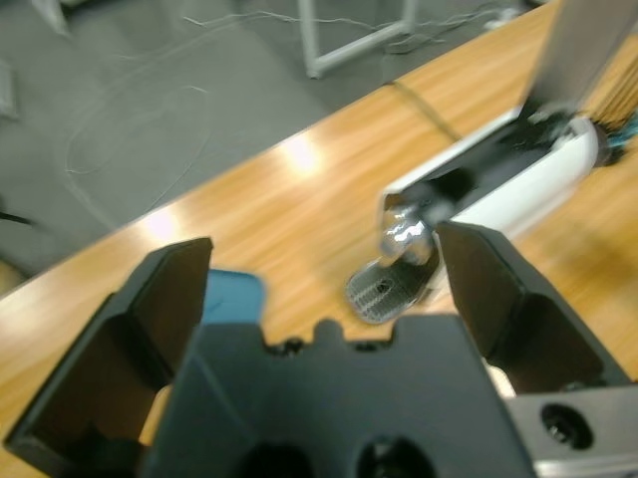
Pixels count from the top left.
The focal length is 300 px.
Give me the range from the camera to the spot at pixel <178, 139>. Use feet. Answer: 5.5
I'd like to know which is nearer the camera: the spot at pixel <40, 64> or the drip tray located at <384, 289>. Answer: drip tray located at <384, 289>
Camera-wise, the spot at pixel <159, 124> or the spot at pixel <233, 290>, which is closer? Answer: spot at pixel <233, 290>
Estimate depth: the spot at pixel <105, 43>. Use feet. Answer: 7.0
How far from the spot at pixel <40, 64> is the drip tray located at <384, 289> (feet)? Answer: 10.5
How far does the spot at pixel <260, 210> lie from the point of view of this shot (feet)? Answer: 1.7
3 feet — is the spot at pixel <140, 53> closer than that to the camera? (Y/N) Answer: N
